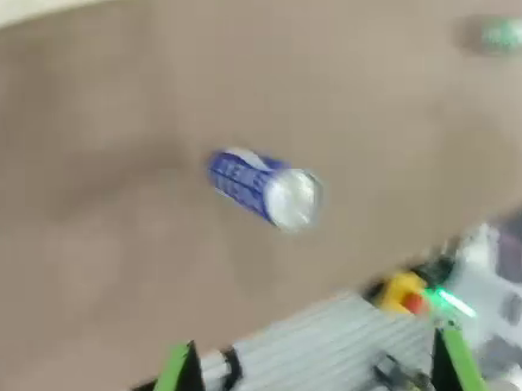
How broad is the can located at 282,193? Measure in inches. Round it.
2
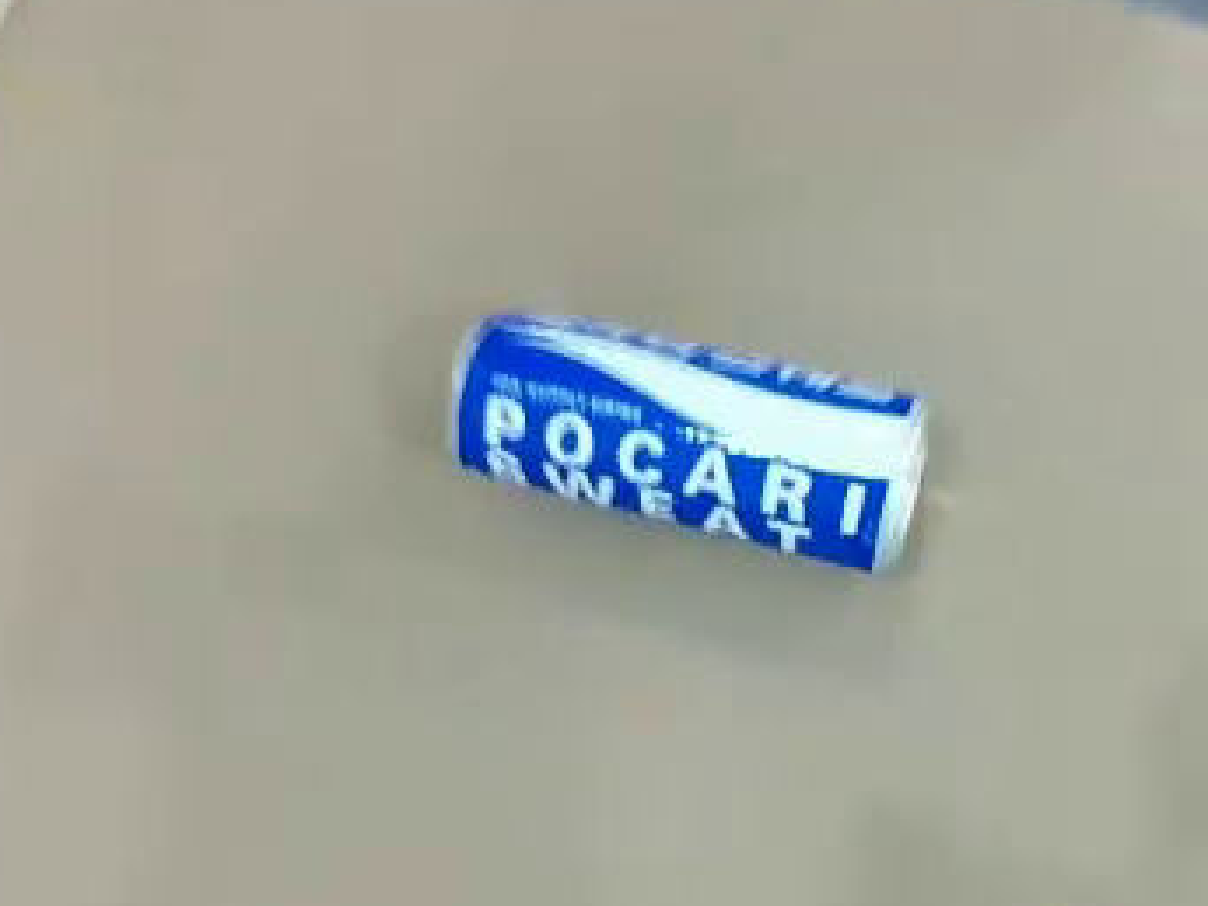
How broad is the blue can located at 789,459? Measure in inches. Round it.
2
